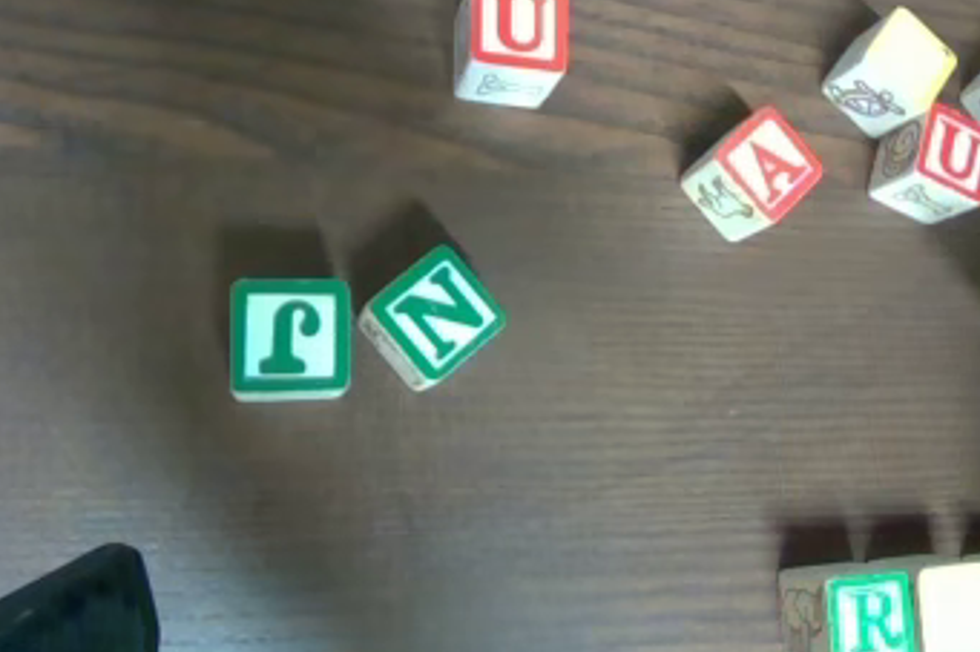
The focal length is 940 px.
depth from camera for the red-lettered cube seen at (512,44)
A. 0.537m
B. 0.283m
B

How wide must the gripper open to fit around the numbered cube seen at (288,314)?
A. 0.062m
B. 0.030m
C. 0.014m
B

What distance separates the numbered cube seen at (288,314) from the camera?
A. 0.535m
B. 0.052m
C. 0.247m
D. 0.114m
C

